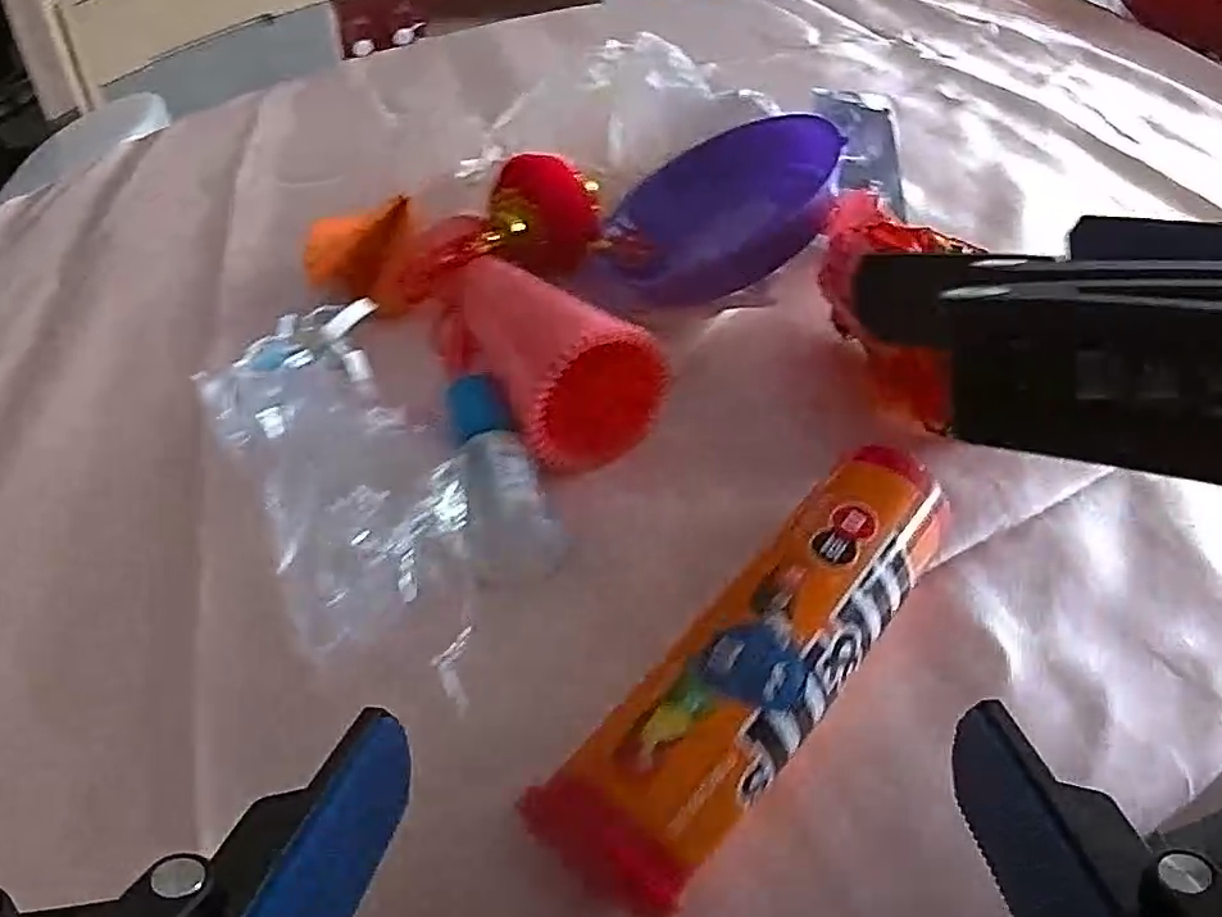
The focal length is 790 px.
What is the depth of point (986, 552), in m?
0.166
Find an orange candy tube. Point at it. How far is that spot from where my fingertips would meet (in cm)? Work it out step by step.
Where the fingertips would meet: at (688, 710), depth ≈ 13.1 cm
Orange candy tube: at (752, 667), depth ≈ 12.2 cm
Forward = object depth − fingertip depth = 12.2 − 13.1 = -0.9 cm
Right of the fingertips ≈ 1.0 cm
Down from the fingertips ≈ -0.9 cm
Total distance = √(forward² + right² + down²) = √((-0.9)² + 1.0² + (-0.9)²) = 1.6 cm
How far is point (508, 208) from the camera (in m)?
0.206
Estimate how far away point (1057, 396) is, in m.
0.085
